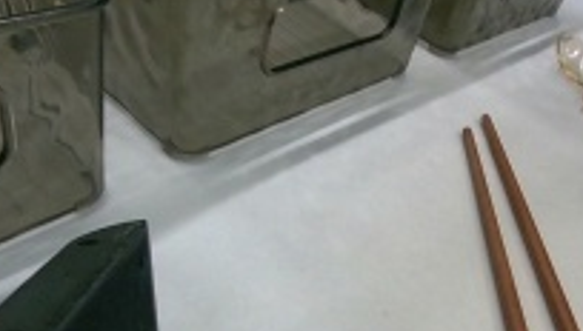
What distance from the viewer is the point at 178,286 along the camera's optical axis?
20.0 cm

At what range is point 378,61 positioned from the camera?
0.305 metres

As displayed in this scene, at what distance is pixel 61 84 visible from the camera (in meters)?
0.180

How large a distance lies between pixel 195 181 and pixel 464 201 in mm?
113

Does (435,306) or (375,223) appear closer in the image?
(435,306)

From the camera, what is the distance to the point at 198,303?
0.196 metres

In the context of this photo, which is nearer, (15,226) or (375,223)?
(15,226)

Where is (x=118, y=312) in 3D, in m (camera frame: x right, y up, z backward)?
(-0.023, -0.019, -0.082)

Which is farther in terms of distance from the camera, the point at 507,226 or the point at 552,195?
the point at 552,195

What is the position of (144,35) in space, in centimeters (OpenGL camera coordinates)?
(-5.2, 4.6, -22.9)

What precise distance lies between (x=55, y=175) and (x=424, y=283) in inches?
5.10

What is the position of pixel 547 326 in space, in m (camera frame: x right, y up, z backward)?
(0.093, -0.059, -0.216)

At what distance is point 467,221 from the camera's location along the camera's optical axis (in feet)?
0.827

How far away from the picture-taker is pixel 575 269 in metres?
0.242

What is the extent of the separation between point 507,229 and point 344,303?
8.8cm

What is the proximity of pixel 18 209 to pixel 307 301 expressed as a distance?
0.095 metres

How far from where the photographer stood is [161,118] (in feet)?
0.797

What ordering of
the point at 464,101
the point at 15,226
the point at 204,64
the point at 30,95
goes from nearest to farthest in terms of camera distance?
the point at 30,95
the point at 15,226
the point at 204,64
the point at 464,101

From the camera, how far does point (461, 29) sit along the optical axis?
1.154ft

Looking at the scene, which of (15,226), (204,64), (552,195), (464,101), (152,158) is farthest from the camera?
(464,101)

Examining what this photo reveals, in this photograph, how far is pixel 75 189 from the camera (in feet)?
0.686

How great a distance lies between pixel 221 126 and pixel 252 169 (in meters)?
0.021

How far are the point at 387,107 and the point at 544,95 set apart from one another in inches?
4.19
